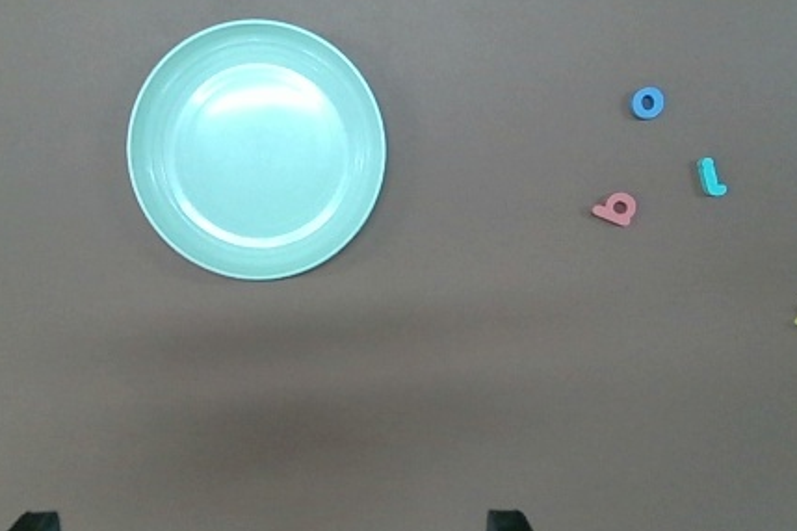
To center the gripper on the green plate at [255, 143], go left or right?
left
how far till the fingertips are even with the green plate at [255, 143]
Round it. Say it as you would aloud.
forty-two centimetres
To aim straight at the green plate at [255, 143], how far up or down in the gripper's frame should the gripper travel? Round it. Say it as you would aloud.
eleven centimetres up
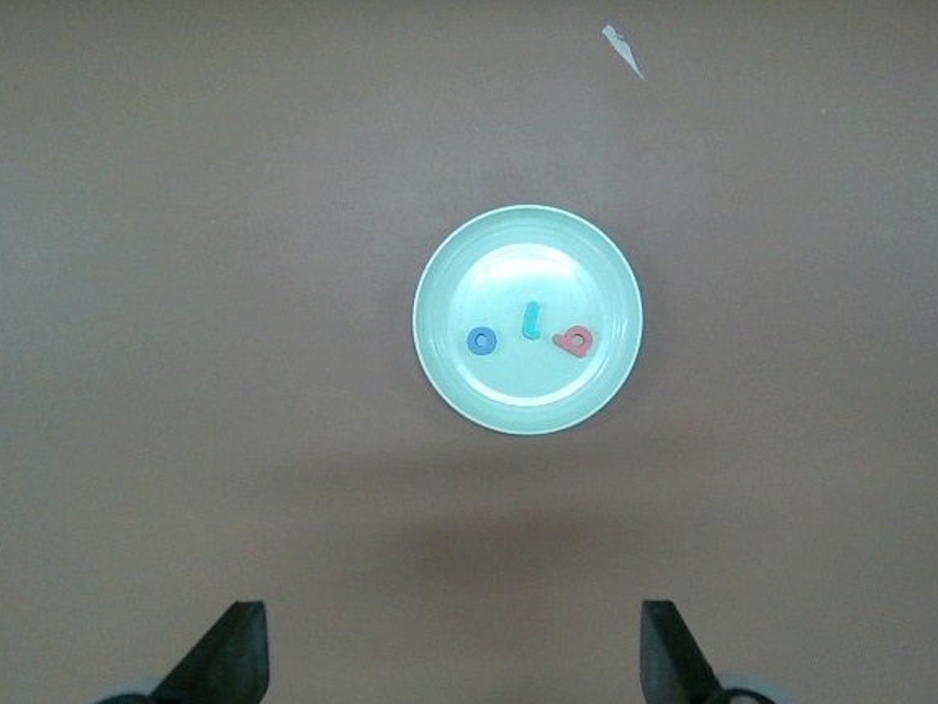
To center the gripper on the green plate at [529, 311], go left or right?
right
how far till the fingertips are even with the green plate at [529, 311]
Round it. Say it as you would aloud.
forty-one centimetres
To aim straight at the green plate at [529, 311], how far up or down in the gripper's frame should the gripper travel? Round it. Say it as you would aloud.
eight centimetres up
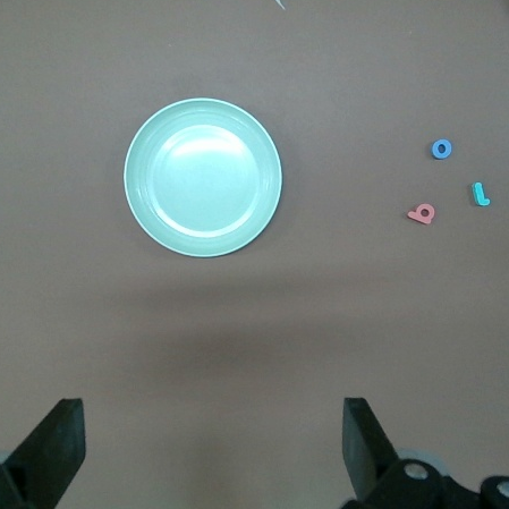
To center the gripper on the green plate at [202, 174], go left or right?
left
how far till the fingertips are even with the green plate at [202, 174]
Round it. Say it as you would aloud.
forty-two centimetres
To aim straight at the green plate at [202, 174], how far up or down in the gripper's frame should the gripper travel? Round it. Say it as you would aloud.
eleven centimetres up
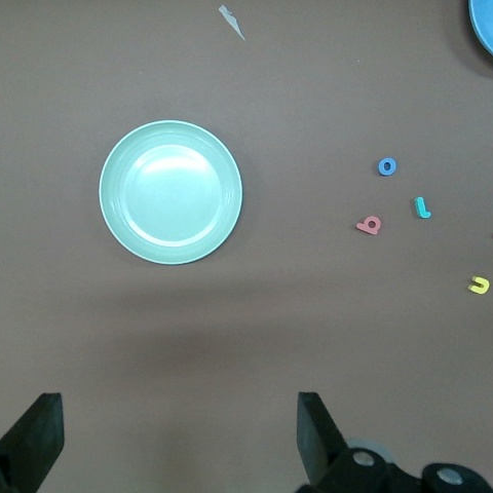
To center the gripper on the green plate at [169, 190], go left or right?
left
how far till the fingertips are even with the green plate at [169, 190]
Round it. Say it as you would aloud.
forty-two centimetres
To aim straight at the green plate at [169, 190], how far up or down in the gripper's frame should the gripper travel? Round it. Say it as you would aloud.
eleven centimetres up
